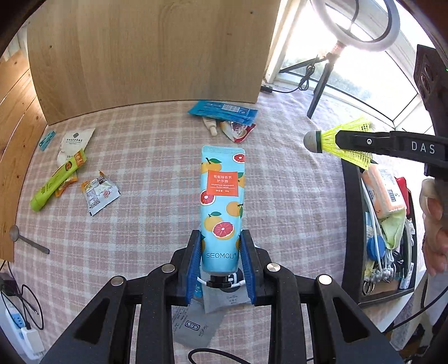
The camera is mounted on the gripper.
the blue hand cream tube at pixel (223, 177) is the destination; in depth from the camera, the green tube at pixel (77, 161) goes closer
Carrying the blue packet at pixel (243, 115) to the green tube at pixel (77, 161) means a horizontal move to the left in the frame.
Taking the blue hand cream tube at pixel (223, 177) as reference, the green tube at pixel (77, 161) appears on the left side in the photo.
